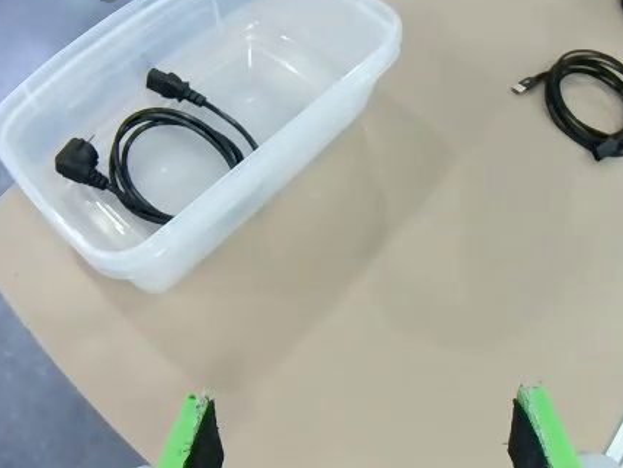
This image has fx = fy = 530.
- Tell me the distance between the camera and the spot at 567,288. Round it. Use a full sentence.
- The spot at 567,288 has a depth from the camera of 18 in.
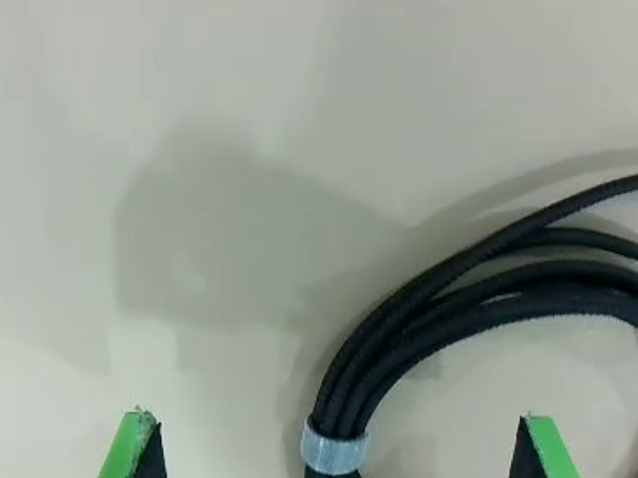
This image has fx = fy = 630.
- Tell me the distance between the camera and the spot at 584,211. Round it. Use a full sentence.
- The spot at 584,211 has a depth from the camera of 6 in.
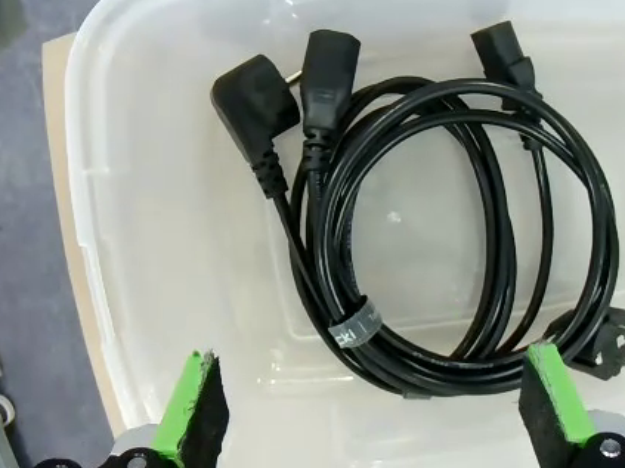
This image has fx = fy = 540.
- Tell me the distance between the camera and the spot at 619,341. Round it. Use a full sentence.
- The spot at 619,341 has a depth from the camera of 9 in.
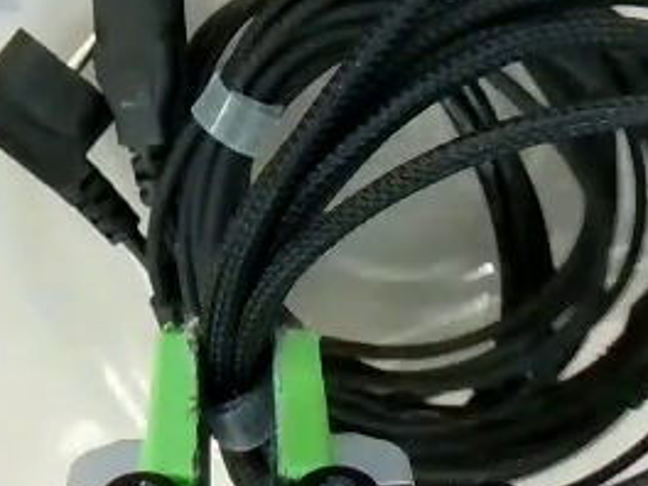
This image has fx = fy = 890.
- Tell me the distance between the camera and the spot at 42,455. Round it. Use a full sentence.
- The spot at 42,455 has a depth from the camera of 10 in.
